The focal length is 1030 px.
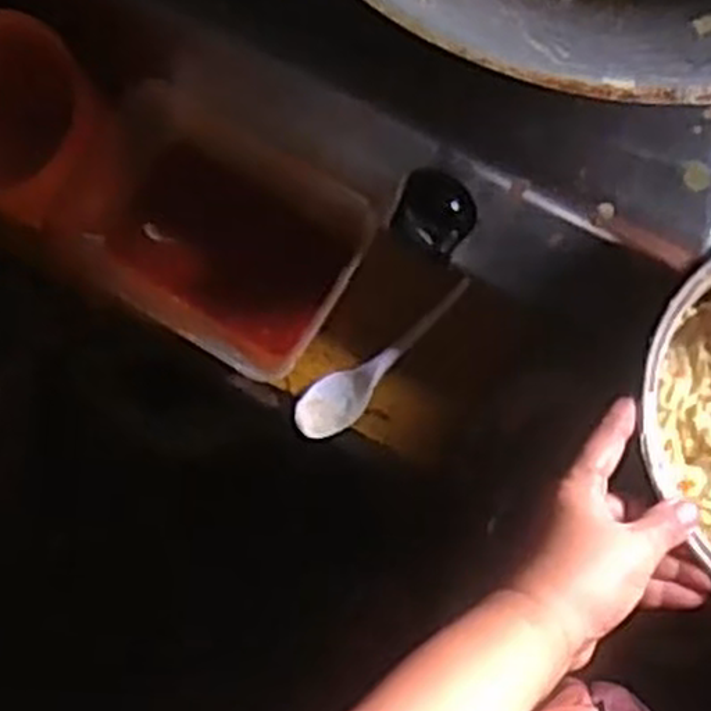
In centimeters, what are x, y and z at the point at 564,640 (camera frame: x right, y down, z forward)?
(8.9, 12.2, 43.7)

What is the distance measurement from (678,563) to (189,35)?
1.332ft

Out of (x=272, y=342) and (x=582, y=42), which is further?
(x=272, y=342)

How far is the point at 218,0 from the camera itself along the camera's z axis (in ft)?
1.983

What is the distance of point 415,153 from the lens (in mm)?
572

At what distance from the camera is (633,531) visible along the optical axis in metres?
0.460

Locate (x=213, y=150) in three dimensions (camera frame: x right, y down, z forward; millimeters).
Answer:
(-88, -127, 642)

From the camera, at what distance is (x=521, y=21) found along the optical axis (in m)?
0.461

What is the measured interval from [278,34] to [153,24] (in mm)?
83

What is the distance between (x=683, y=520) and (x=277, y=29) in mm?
351

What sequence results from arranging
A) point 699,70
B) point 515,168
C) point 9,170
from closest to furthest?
point 699,70, point 515,168, point 9,170

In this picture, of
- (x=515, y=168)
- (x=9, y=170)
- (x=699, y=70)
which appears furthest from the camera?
(x=9, y=170)

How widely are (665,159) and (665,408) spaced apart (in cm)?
13.8

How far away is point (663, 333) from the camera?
51.3 centimetres

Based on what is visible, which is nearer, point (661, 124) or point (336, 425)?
point (661, 124)

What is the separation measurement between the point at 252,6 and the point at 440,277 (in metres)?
0.191

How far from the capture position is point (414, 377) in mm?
637

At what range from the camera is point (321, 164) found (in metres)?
0.612

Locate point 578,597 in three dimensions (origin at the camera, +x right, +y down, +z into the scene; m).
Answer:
(0.097, 0.105, 0.443)

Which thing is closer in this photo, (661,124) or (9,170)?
(661,124)

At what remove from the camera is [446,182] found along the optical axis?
1.874ft

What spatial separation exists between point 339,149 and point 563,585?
11.30 inches

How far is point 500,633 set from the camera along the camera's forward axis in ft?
1.428
